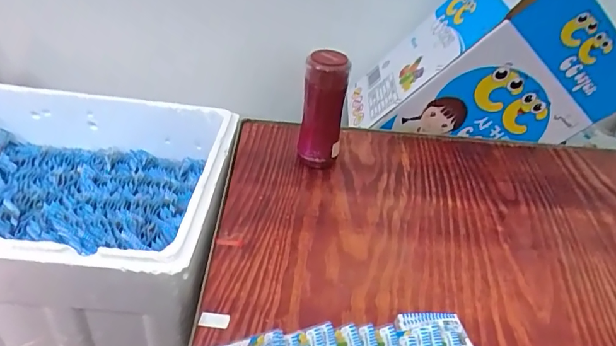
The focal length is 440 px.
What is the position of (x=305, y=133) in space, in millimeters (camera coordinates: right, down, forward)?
(-4, -62, 707)

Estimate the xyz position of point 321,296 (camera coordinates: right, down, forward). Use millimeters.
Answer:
(17, 150, 539)

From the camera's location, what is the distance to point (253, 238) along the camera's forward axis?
1.979 feet

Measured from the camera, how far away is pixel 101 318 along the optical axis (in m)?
0.574

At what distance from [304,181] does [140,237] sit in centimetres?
27.8

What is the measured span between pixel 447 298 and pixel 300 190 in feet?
0.927

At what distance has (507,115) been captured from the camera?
0.845m

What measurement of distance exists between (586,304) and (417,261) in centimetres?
21.6

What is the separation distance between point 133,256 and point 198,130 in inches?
14.62

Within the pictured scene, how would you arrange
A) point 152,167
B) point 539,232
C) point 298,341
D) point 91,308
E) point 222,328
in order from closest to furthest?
point 298,341
point 222,328
point 91,308
point 539,232
point 152,167

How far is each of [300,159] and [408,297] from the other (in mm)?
287

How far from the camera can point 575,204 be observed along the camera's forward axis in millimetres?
740

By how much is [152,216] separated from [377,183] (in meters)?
0.381

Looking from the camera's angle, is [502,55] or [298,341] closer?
[298,341]

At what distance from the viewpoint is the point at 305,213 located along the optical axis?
0.672 meters

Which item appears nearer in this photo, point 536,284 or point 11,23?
point 536,284

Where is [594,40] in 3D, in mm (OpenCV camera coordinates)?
(472, -219, 728)

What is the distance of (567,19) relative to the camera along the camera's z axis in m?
0.708

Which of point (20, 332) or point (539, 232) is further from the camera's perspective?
point (539, 232)

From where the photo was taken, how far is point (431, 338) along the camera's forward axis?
456mm

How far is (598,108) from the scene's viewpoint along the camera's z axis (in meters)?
0.827

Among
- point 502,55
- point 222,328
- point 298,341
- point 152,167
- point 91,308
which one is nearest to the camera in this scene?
point 298,341

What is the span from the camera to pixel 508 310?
0.551 m
